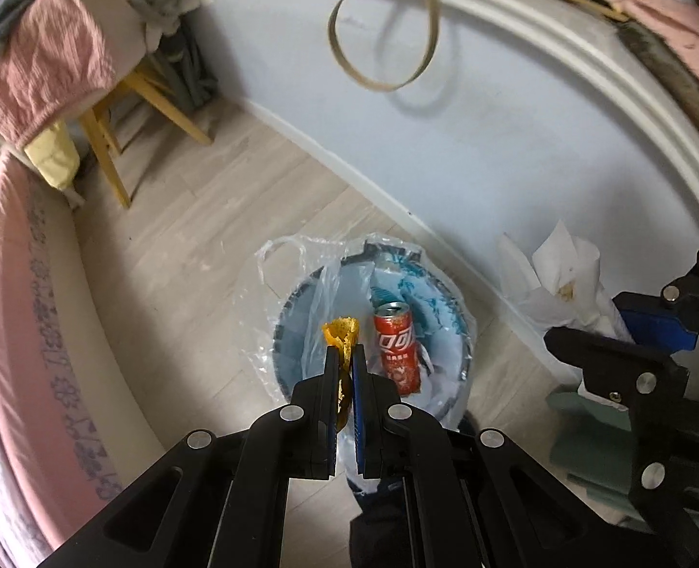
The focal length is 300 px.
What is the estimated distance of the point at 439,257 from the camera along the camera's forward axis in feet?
2.257

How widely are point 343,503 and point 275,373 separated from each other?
1.541ft

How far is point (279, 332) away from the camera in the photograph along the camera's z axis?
0.358m

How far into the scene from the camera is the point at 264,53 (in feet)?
1.730

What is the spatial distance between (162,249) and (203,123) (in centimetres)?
53.7

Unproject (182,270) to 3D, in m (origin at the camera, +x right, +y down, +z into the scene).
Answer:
(-0.475, -0.037, 0.753)

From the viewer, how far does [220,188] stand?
0.821m

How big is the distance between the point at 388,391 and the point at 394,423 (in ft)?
0.056

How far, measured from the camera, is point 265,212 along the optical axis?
78.1 centimetres

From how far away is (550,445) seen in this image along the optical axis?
1.806ft

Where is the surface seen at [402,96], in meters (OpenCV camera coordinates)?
(0.082, -0.286, 0.384)

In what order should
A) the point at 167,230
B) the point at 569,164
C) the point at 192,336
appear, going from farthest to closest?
the point at 167,230 → the point at 192,336 → the point at 569,164

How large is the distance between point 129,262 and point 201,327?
393 millimetres

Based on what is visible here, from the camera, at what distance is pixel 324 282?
0.371 m

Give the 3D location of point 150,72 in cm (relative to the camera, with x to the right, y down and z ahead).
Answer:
(-70.3, -75.0, 67.2)

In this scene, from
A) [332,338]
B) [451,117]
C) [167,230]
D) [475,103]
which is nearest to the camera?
[332,338]

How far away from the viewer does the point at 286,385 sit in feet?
1.134

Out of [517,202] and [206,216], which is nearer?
[517,202]

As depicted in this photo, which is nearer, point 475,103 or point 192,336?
point 475,103

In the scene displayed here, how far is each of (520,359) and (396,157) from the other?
21.57 inches

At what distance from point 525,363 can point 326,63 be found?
784 mm

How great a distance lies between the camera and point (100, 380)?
1.836 feet

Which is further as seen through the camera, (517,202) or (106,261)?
(106,261)
